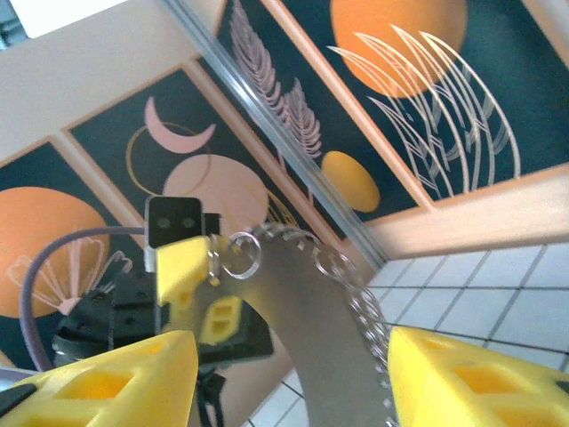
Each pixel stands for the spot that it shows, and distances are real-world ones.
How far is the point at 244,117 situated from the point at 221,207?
24.9 centimetres

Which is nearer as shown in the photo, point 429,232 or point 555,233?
point 555,233

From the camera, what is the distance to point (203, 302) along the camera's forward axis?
181 millimetres

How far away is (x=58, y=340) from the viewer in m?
0.273

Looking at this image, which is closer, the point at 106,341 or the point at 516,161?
the point at 106,341

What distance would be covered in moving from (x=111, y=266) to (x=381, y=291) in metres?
0.596

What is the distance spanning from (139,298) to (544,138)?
54.0 cm

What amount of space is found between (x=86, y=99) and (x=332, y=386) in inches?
33.68

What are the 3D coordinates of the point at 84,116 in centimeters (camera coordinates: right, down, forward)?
(-44.5, -22.6, 77.8)

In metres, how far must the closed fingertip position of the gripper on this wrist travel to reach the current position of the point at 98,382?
0.046

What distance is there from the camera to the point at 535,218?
22.09 inches

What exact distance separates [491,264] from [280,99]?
577 mm

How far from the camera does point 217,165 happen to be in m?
0.869

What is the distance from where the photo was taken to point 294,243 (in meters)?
0.169

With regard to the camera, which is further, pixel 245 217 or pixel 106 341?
pixel 245 217

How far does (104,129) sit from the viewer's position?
788mm

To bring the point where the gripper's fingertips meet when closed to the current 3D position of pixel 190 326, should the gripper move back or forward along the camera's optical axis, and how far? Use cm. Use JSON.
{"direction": "forward", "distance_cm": 9.2}

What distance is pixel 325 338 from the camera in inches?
6.26

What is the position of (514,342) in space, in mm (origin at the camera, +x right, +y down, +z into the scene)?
(291, 158, 439)

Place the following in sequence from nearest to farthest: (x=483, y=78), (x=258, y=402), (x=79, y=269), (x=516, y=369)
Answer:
(x=516, y=369)
(x=483, y=78)
(x=79, y=269)
(x=258, y=402)

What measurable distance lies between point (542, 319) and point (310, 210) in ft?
1.894

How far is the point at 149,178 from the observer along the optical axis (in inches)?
31.72

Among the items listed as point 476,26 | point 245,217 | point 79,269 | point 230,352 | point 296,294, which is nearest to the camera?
point 296,294

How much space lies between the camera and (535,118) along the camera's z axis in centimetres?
47.0

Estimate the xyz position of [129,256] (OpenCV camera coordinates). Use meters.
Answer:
(-0.337, 0.086, 0.760)

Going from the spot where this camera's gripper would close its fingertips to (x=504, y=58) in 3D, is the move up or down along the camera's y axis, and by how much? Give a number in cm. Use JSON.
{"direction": "up", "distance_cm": 24.1}

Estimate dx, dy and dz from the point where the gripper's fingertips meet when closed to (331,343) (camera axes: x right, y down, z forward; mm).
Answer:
(19, 23, 65)
